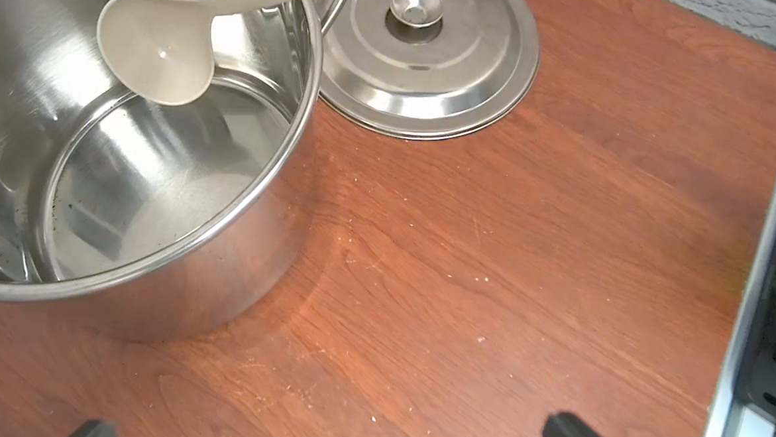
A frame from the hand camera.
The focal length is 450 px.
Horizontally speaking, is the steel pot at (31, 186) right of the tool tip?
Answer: No.
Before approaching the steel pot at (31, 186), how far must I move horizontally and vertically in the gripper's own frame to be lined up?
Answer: 24.8 cm left, 8.4 cm down.
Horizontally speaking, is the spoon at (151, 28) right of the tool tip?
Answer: No.
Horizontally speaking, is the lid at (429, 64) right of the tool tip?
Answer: Yes.
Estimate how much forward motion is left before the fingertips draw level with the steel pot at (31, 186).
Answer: Approx. 26.2 cm.
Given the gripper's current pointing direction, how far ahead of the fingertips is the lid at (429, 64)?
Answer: Approx. 37.9 cm.
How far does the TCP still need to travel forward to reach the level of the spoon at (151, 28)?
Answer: Approx. 23.3 cm.
